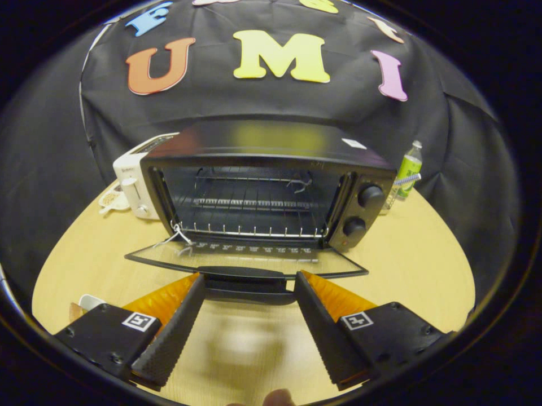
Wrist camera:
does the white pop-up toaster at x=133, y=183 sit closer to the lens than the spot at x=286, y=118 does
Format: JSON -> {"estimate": true}
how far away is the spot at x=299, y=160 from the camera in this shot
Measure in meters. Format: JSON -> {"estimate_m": 0.198}
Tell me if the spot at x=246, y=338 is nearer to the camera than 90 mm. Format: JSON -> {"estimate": false}
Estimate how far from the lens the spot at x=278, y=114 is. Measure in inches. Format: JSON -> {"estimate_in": 22.7}
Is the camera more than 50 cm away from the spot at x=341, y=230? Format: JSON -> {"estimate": false}
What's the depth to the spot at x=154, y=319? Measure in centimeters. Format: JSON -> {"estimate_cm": 5.7}
